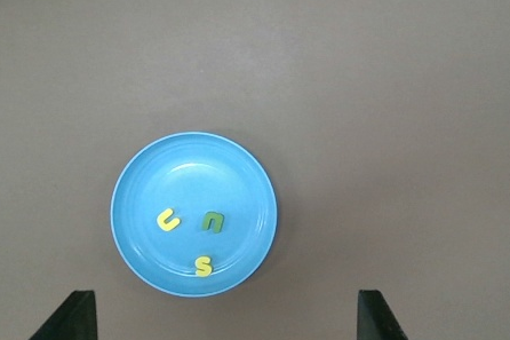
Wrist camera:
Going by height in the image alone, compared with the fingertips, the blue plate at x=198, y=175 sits higher.
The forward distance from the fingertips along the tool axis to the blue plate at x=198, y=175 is 380 millimeters.
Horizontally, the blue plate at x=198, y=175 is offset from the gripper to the left.
